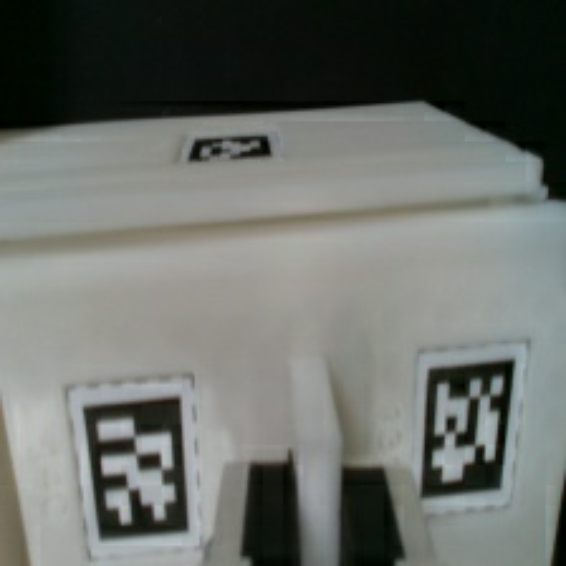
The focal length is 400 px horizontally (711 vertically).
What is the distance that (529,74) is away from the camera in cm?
13.6

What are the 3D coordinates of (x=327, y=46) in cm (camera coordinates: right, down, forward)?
(1.3, -4.1, 12.6)

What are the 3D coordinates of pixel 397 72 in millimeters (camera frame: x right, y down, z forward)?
(36, -38, 130)

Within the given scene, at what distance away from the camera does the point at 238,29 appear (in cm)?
12.2

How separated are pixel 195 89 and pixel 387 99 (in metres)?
0.062

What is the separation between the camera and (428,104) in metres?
0.134

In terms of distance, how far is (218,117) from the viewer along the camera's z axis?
127mm

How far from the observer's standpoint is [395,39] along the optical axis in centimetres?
12.8

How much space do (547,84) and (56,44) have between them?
0.158 meters

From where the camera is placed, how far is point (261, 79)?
12.6 cm

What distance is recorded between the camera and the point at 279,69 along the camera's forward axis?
0.126 metres

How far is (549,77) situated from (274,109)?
0.095 metres

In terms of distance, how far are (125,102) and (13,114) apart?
33 millimetres

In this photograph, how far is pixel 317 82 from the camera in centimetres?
12.8

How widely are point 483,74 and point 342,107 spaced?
4.8 cm

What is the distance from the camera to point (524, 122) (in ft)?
0.455

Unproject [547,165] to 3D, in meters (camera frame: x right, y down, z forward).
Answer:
(0.093, -0.023, 0.143)
